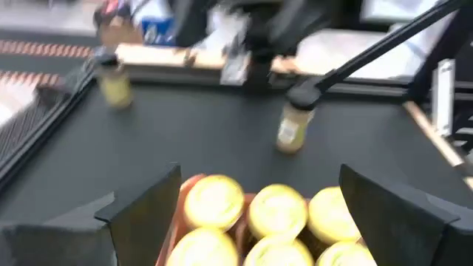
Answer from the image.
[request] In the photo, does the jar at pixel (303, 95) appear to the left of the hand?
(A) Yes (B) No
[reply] B
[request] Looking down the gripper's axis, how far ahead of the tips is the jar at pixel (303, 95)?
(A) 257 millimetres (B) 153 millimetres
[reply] A
